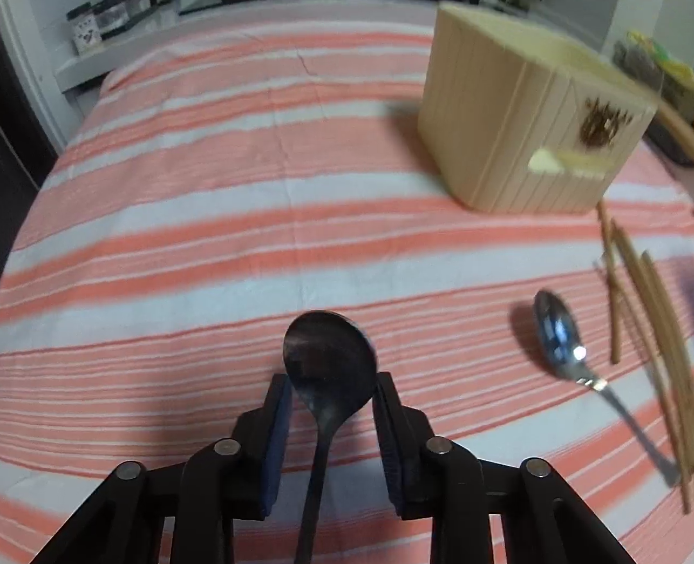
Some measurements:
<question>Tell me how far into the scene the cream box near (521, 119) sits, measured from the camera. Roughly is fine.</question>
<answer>around 16 cm</answer>
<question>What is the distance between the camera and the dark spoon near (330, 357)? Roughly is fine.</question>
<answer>around 12 cm</answer>
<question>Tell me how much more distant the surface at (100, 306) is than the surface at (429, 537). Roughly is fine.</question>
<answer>around 5 cm</answer>
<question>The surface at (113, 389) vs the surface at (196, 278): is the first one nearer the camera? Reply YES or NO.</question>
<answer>YES</answer>
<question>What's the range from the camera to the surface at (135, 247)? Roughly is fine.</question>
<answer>around 20 cm</answer>
